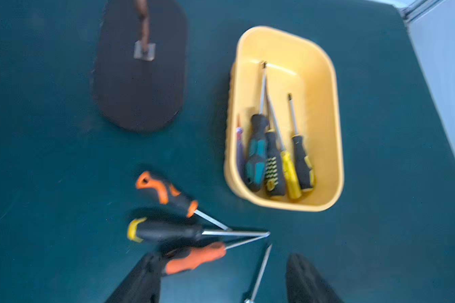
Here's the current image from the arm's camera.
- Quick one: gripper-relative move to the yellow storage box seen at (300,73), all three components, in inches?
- Right by 5.3 inches, up by 0.3 inches and forward by 13.6 inches
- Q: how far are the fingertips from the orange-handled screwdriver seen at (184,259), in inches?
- 7.5 inches
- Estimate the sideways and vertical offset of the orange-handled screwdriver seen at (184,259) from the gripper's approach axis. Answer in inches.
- Left by 1.9 inches and down by 5.7 inches
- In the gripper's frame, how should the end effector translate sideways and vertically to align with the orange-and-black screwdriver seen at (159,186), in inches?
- Left by 3.2 inches and down by 3.3 inches
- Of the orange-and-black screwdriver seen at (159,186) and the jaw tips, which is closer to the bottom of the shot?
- The jaw tips
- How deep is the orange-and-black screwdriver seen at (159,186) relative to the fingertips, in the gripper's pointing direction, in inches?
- 6.3 inches
